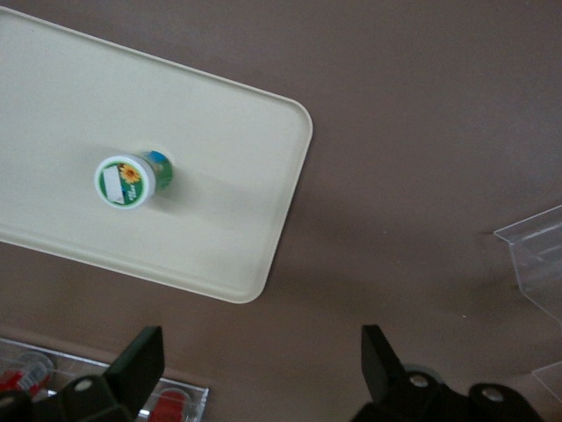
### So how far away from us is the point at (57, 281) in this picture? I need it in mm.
Depth: 450mm.

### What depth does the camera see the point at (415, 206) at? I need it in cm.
The depth is 42.9cm.

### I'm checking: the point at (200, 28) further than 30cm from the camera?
yes

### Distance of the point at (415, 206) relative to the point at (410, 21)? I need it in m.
That's roughly 0.214m.

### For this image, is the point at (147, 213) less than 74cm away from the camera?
yes

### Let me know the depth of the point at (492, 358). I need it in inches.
The camera is 19.3in from the point at (492, 358).

